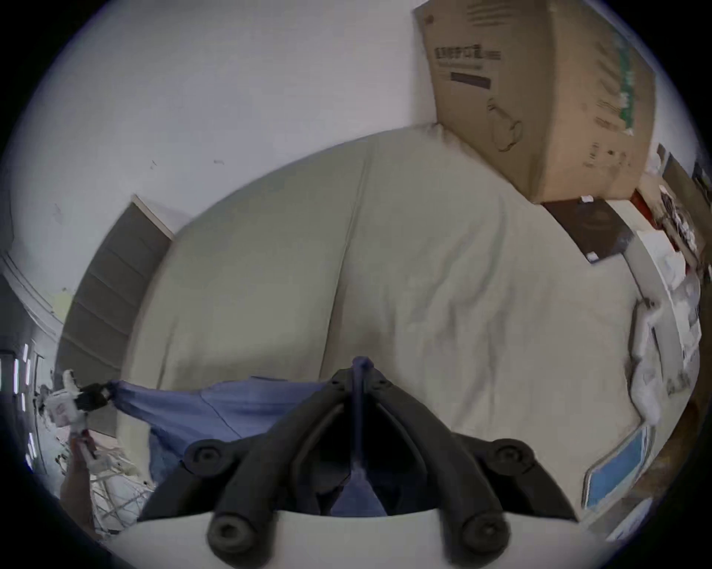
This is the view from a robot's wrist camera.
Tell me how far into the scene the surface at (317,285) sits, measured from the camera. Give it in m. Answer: Maybe 0.344 meters.
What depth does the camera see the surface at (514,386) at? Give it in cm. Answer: Its depth is about 17.9 centimeters.
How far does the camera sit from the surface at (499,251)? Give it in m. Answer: 0.275 meters, roughly.
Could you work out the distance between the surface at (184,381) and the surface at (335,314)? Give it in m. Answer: Approximately 0.380 meters.
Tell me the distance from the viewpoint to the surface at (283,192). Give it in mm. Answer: Estimated at 599 millimeters.
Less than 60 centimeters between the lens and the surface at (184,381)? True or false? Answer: True.
